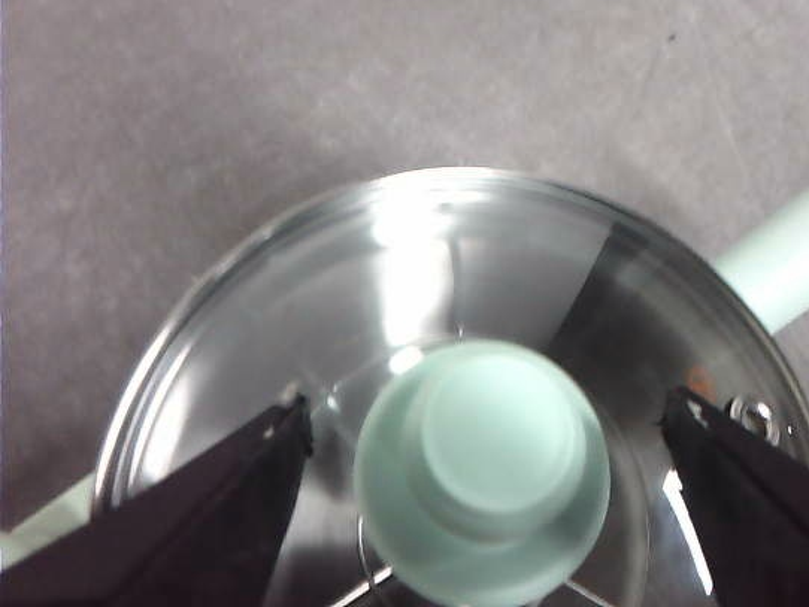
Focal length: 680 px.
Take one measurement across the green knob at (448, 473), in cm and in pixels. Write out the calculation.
Actual size ≈ 4.7 cm
Endpoints: (354, 473), (609, 473)
Size in pixels = 609 − 354 = 255 px
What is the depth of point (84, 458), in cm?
27.6
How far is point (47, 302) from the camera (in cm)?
30.5
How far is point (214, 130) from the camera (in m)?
0.354
